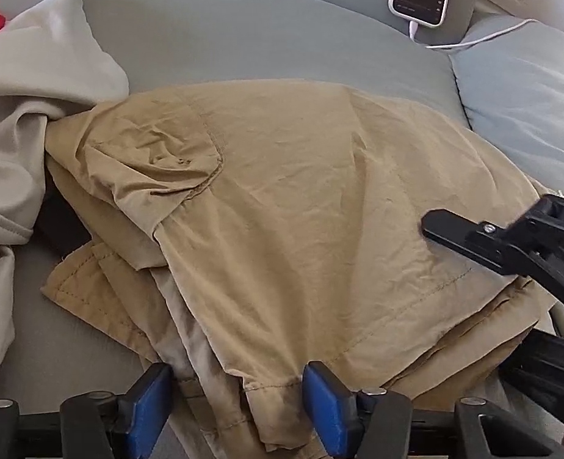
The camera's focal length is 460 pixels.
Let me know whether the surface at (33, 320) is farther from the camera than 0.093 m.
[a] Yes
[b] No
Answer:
[a]
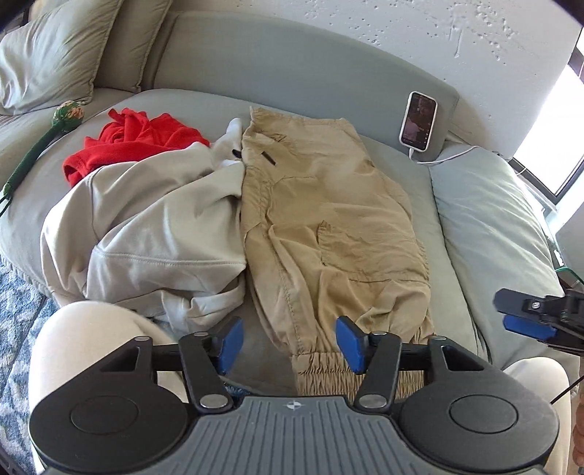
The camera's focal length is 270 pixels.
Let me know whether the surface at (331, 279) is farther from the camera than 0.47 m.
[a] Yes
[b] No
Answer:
[b]
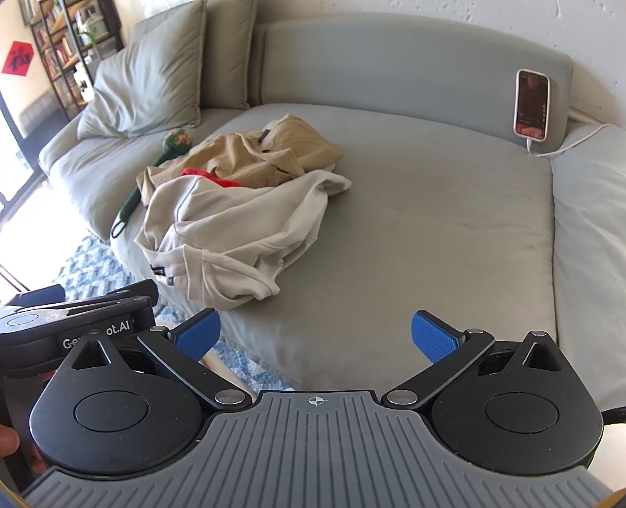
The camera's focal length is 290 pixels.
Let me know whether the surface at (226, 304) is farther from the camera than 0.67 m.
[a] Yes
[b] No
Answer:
[b]
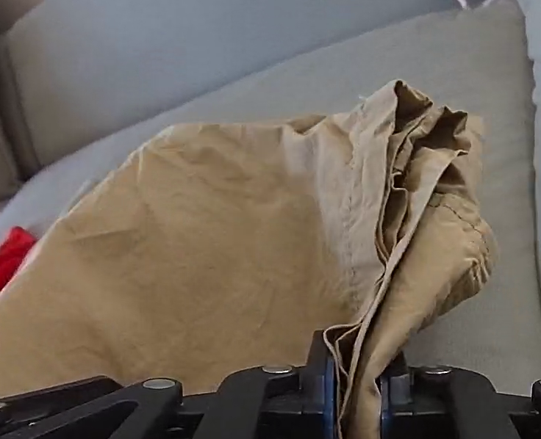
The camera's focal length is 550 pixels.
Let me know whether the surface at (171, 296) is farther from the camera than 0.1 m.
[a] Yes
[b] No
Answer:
[a]
